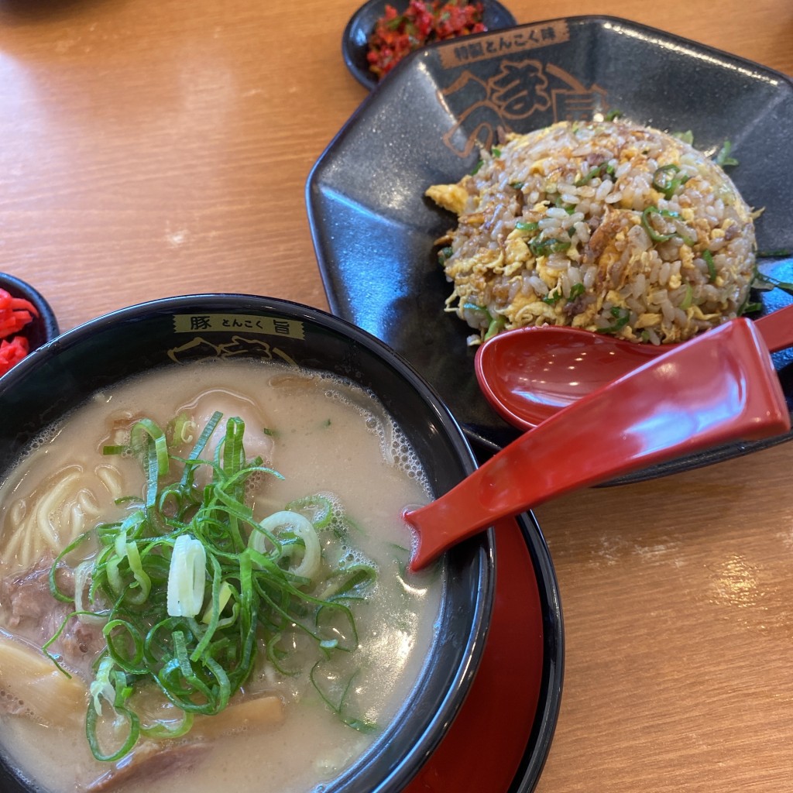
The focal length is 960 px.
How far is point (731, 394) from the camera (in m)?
0.241
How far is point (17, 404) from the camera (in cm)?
33.2
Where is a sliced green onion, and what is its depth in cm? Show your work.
Location: (187, 577)
Edges: (183, 616), (190, 535)
Size in pixels = √((190 − 183)² + (616 − 535)²) = 81 px
Real size ≈ 2.6 cm
Depth = focal length × real size / size in pixels = 960 × 2.6 / 81 = 30.8 cm
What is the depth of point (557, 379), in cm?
41.8
